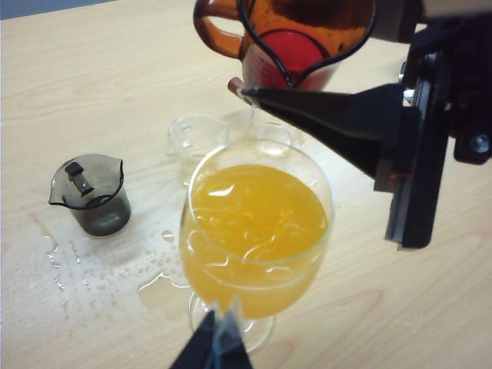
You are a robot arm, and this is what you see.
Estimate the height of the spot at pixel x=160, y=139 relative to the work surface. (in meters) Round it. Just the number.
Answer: 0.00
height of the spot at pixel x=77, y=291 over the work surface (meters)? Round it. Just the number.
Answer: 0.00
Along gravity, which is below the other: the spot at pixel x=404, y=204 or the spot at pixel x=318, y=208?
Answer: spot at pixel x=318, y=208
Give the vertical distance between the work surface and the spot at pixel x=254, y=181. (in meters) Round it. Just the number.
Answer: 0.18
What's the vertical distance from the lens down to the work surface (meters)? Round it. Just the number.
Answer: 0.32
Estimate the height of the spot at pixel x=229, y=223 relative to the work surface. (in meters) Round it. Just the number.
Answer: 0.18
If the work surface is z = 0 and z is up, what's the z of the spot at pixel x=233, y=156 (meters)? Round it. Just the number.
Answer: 0.19
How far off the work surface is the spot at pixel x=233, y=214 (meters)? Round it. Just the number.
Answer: 0.18
